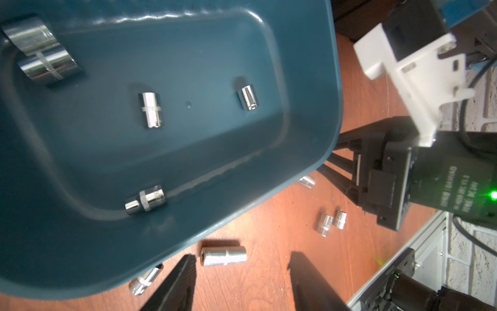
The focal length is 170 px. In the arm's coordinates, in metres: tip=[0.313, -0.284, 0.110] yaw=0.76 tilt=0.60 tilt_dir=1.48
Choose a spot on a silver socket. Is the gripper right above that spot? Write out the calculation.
Silver socket: pixel (144, 282)
Where the gripper would land: (204, 203)
Gap right in the image ≈ -0.055 m
Gap up in the image ≈ -0.052 m
Image right, in the arm's axes = (cos(yaw), sin(yaw)) = (cos(0.76), sin(0.76)) = (0.725, 0.689)
Image up, in the arm's axes = (-sin(yaw), cos(yaw)) = (-0.689, 0.725)
Move = gap right × image right + gap up × image up = -0.055 × (0.725, 0.689) + (-0.052) × (-0.689, 0.725) = (-0.004, -0.076) m
Target = tip + move = (0.313, -0.284) + (-0.004, -0.076) = (0.309, -0.360) m
Length of the move = √((-0.004)² + (-0.076)²) = 0.076 m
Lined up (within 0.02 m)? 0.076 ≥ 0.02, so no
